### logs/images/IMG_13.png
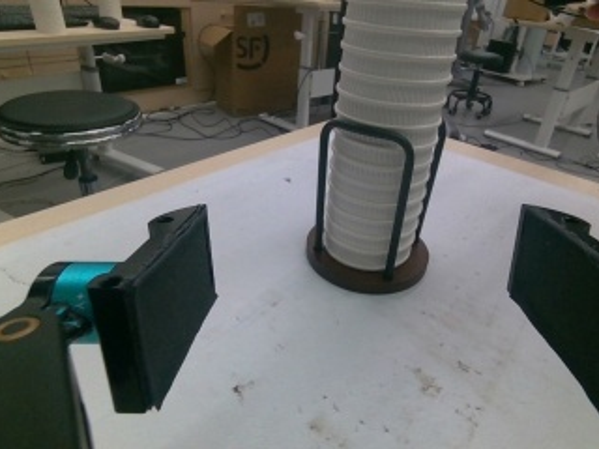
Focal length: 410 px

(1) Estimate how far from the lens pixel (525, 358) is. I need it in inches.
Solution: From where the picture was taken, pixel (525, 358) is about 10.7 in away.
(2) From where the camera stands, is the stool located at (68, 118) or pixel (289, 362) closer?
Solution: In the comparison between the stool located at (68, 118) and pixel (289, 362), the closer to the camera is pixel (289, 362).
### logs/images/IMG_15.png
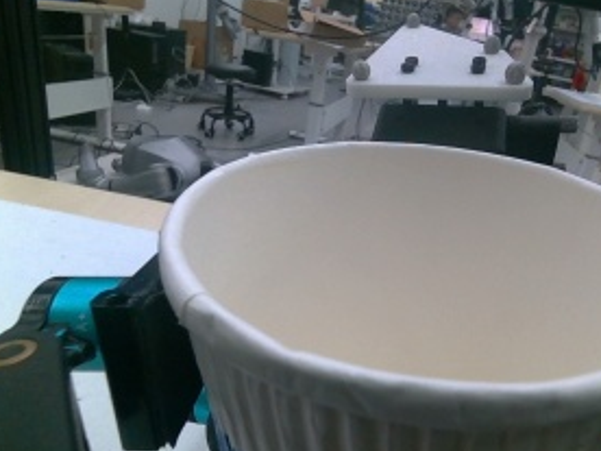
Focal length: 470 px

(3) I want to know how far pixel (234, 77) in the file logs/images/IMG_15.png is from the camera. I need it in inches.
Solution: Pixel (234, 77) in the file logs/images/IMG_15.png lies at roughly 133.9 in from the camera.
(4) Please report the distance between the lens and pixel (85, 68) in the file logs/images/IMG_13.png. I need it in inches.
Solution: The image puts pixel (85, 68) in the file logs/images/IMG_13.png at a depth of 68.2 in.
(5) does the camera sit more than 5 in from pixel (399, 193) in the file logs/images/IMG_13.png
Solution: yes
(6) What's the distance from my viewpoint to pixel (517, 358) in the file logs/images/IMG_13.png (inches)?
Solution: Pixel (517, 358) in the file logs/images/IMG_13.png sits 10.7 in from the camera.
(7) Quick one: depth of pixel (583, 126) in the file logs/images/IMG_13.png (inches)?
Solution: The depth of pixel (583, 126) in the file logs/images/IMG_13.png is 120.5 in.
